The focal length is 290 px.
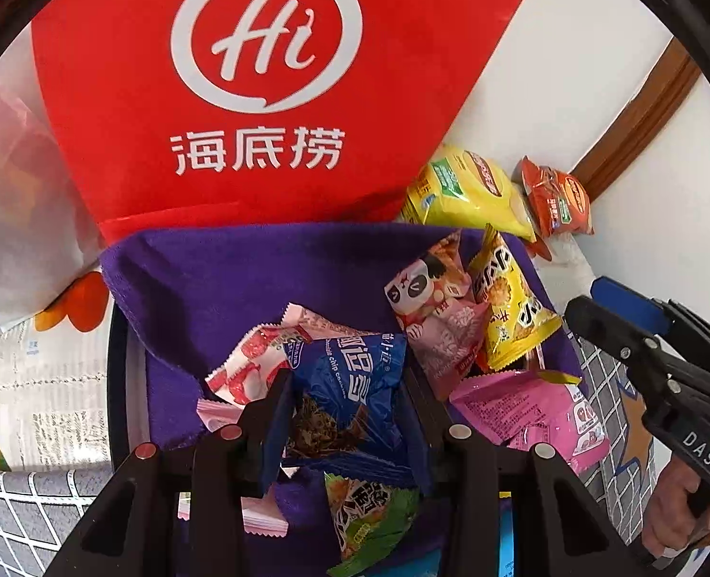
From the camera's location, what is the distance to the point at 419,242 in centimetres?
22.1

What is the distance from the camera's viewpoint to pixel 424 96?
132mm

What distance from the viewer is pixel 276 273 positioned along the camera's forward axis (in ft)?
0.627

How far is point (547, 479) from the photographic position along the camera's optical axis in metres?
0.052

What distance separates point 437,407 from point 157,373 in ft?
0.492

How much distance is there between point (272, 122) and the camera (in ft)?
0.417

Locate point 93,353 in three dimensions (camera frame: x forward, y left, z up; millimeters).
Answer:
(135, 176, -42)

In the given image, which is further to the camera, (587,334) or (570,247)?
(570,247)

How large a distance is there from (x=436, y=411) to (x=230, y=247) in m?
0.151

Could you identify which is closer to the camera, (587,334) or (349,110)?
(587,334)

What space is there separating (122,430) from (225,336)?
0.087 meters

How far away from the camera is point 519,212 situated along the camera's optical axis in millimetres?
295

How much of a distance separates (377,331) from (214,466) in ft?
0.484

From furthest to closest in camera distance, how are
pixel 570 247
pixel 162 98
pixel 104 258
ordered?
pixel 570 247 > pixel 104 258 > pixel 162 98

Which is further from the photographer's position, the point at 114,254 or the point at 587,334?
the point at 114,254

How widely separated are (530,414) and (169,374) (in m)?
0.212

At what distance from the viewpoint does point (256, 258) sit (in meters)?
0.184

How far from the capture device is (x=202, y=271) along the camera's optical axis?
0.171 m

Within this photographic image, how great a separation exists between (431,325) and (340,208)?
0.098 meters

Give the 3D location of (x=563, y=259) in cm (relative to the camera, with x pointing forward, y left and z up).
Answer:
(34.5, -30.1, 4.5)

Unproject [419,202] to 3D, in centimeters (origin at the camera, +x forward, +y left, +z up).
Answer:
(24.2, -5.6, 7.4)

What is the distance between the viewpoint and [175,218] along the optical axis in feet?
0.510

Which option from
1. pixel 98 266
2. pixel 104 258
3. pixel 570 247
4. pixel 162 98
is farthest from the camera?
pixel 570 247
